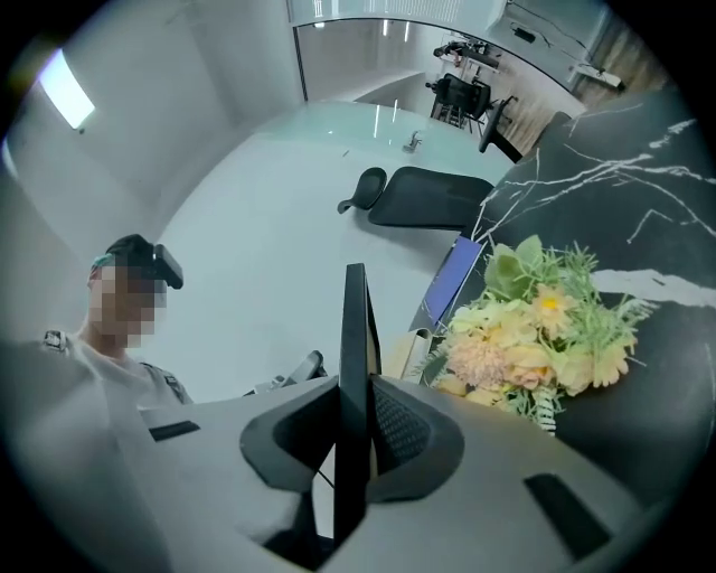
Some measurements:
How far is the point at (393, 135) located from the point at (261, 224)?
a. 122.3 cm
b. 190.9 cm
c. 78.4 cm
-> a.
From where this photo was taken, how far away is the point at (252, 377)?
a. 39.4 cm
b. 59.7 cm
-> b.
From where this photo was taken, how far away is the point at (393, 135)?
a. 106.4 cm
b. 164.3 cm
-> a.
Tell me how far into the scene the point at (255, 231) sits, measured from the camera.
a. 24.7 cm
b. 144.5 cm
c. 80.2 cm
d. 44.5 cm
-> c.
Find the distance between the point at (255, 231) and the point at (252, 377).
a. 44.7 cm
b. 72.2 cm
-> b.
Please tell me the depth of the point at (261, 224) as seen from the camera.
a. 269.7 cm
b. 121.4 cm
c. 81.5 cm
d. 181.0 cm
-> c.
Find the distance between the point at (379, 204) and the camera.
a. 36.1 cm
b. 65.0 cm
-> b.
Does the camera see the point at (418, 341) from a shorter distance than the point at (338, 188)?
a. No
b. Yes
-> b.
